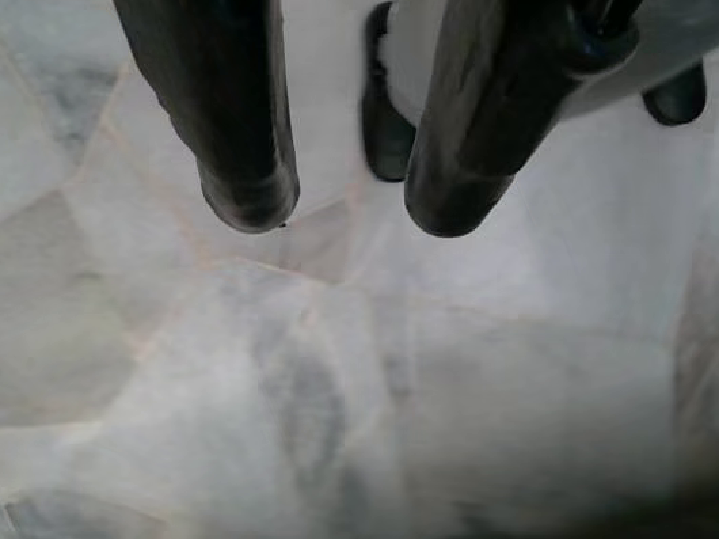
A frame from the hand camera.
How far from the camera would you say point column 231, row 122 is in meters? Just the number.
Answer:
0.065
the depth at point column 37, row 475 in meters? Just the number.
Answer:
0.645
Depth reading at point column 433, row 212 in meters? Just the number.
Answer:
0.095
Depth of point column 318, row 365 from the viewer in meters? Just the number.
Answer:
0.644
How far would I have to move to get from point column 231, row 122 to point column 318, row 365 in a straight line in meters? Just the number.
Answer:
0.595
